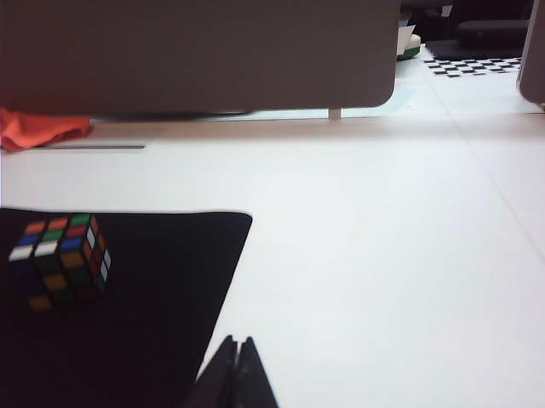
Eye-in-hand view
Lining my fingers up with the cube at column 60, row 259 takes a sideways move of seven inches left.
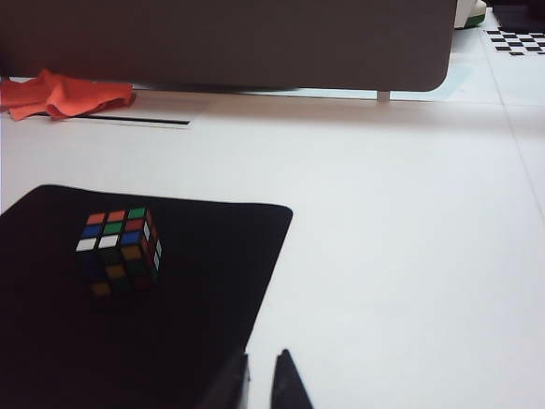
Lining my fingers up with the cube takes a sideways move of six inches left.
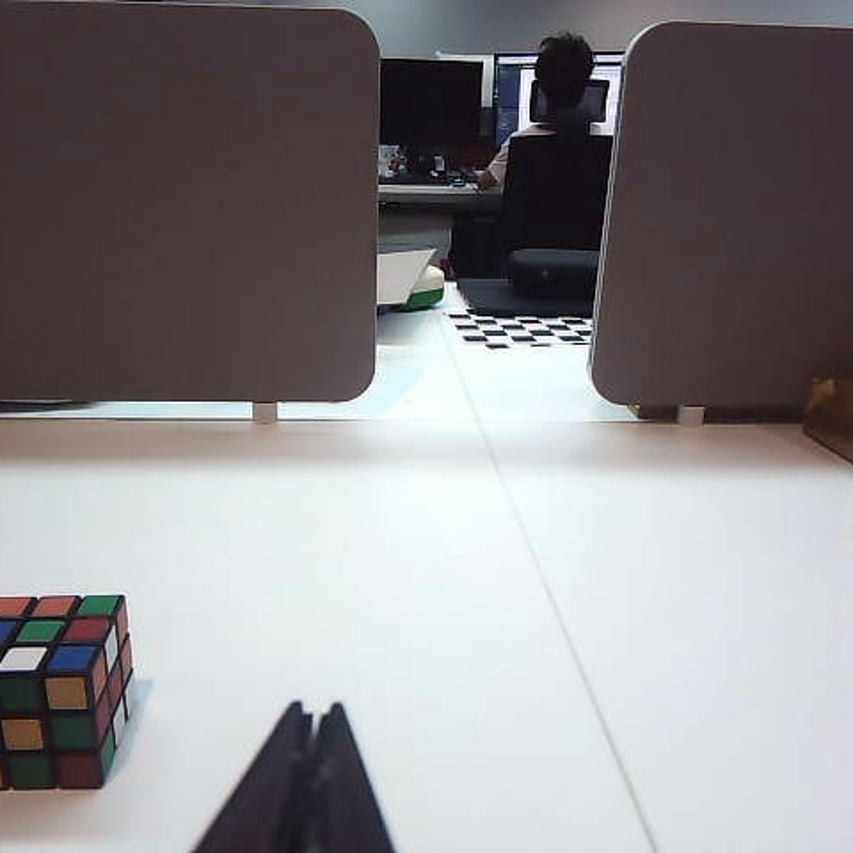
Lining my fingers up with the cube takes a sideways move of five inches left.
